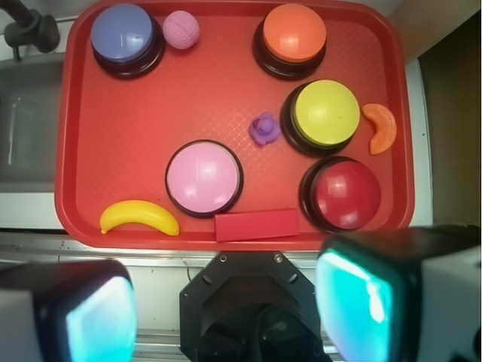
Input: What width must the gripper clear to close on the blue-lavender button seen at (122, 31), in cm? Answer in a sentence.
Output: The real-world width of the blue-lavender button seen at (122, 31) is close to 8.2 cm.
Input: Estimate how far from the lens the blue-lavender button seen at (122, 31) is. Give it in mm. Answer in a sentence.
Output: The distance between the lens and the blue-lavender button seen at (122, 31) is 259 mm.
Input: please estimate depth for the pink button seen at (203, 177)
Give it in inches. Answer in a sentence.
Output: The pink button seen at (203, 177) is at a depth of 9.8 in.
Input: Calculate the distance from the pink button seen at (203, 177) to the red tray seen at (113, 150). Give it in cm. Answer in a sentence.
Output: Measured point to point, the pink button seen at (203, 177) and the red tray seen at (113, 150) are 11.8 cm apart.
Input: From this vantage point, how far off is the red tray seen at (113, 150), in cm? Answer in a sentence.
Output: In this image, the depth of the red tray seen at (113, 150) is roughly 28.3 cm.
